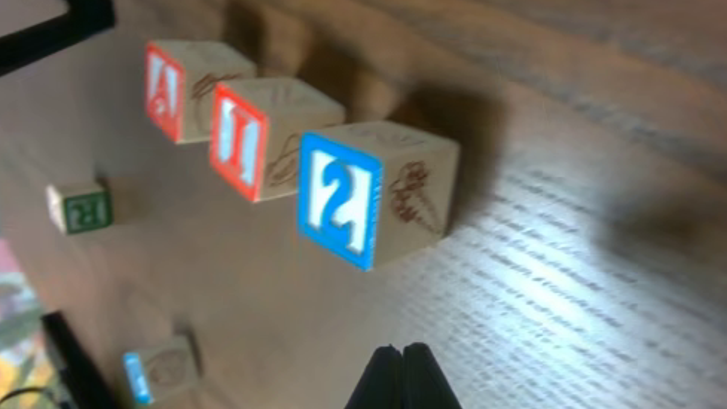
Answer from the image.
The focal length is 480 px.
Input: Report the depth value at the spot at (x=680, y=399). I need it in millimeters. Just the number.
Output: 99
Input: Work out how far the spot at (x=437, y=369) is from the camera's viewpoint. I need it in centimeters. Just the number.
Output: 8.0
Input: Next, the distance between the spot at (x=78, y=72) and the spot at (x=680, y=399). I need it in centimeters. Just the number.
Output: 39.6
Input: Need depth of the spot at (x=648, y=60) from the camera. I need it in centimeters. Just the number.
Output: 9.1
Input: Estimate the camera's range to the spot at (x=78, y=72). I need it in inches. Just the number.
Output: 14.0
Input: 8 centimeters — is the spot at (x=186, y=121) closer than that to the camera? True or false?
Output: false
